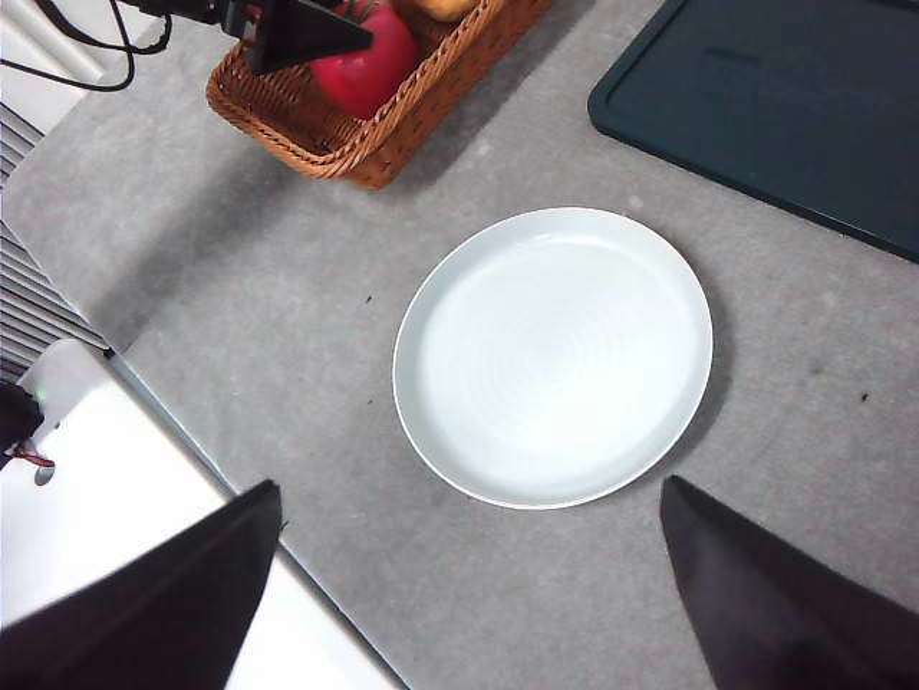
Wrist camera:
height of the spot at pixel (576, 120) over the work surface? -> 0.0 inches
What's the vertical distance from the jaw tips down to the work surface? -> 9.0 inches
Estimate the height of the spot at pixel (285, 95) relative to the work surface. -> 0.9 inches
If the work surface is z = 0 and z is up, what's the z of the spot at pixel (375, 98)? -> 1.5 inches
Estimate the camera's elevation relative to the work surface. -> 13.6 inches
